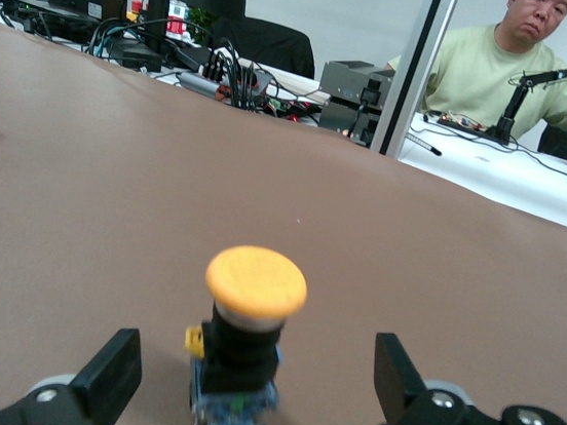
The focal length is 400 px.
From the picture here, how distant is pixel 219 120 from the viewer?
592 millimetres

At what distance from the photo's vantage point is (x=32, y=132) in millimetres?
397

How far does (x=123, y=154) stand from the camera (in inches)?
15.88

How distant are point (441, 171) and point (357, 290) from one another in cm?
46.0

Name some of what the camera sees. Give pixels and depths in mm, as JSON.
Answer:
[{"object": "button", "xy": [244, 339], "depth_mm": 144}]

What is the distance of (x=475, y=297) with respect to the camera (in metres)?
0.315

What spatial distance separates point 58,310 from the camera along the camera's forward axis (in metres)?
0.207

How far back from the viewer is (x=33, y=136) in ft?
1.288

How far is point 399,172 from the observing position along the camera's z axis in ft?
1.766

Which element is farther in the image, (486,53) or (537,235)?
(486,53)

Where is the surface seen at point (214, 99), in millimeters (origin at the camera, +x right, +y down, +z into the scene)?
(-132, -215, 751)

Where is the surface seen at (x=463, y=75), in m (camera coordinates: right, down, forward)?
(0.695, -0.529, 1.516)

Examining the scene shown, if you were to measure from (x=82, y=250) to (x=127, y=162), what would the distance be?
0.155m

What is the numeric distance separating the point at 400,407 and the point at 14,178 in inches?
12.85

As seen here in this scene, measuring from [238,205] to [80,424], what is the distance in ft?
0.914

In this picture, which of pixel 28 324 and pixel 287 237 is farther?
pixel 287 237

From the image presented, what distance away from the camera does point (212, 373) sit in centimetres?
15.2

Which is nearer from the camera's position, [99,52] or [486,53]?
[99,52]
